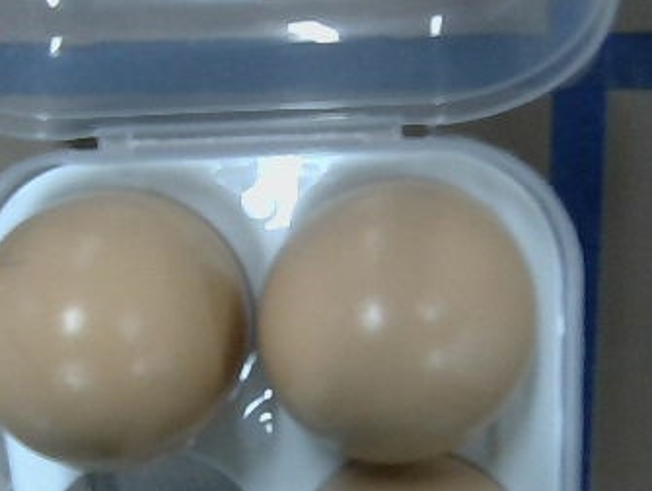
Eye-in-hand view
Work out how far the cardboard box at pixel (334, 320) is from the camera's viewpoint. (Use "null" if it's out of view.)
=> null
